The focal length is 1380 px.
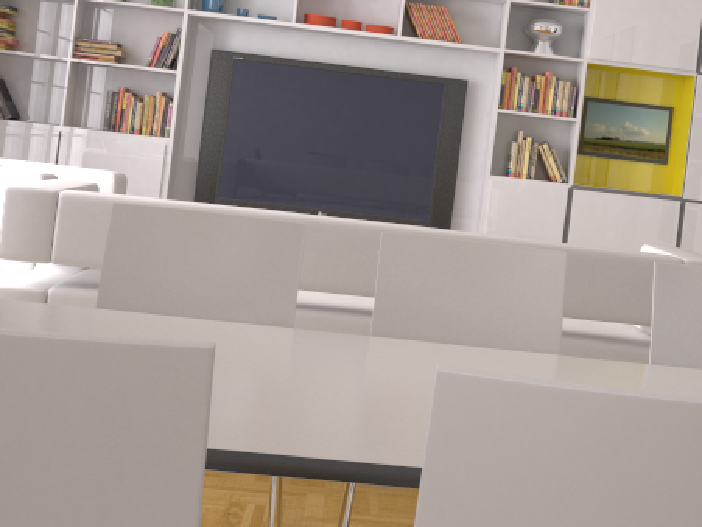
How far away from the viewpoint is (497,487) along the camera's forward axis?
1.48 m

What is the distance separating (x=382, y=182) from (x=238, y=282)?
5572 millimetres

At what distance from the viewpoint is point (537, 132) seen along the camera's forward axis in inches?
355

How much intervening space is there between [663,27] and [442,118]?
1.55 metres

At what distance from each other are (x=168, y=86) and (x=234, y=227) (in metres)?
5.68

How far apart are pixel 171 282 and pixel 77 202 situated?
1622mm

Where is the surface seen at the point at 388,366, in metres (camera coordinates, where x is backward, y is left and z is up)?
(-2.70, -0.07, -0.20)

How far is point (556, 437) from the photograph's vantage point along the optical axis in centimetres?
144

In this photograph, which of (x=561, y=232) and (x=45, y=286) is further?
(x=561, y=232)

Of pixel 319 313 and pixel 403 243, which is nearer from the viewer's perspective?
pixel 403 243

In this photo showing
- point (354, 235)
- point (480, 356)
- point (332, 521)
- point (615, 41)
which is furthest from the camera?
point (615, 41)

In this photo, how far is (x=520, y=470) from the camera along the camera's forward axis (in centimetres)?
147

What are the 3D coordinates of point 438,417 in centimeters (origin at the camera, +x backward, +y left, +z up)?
(-147, -9, -16)

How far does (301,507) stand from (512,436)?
2998 mm

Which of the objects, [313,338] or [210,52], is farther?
[210,52]

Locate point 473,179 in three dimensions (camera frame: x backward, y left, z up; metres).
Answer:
(-9.06, -0.81, 0.55)

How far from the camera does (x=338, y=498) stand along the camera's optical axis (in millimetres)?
4528

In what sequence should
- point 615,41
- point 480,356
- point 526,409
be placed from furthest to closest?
1. point 615,41
2. point 480,356
3. point 526,409

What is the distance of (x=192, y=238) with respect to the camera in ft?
11.4

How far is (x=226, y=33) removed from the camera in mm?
8983

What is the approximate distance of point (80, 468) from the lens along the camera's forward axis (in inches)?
58.3

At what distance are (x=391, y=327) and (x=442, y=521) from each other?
1925mm

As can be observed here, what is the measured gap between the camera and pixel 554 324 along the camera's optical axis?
344 centimetres
